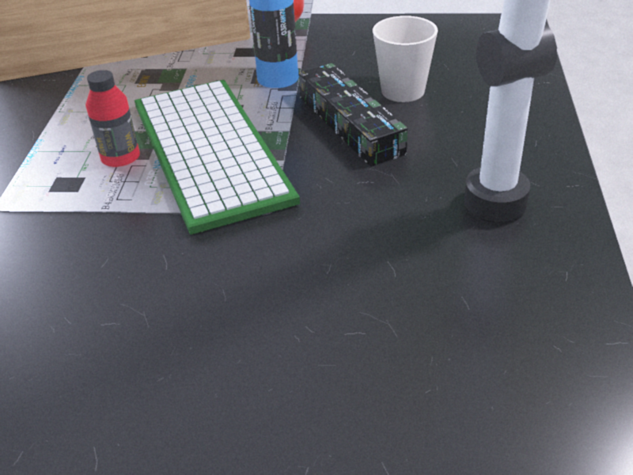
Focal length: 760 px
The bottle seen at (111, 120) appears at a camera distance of 90.3 cm.
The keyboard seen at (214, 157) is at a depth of 92.2 cm.
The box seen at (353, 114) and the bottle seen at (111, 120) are 29.3 cm apart.
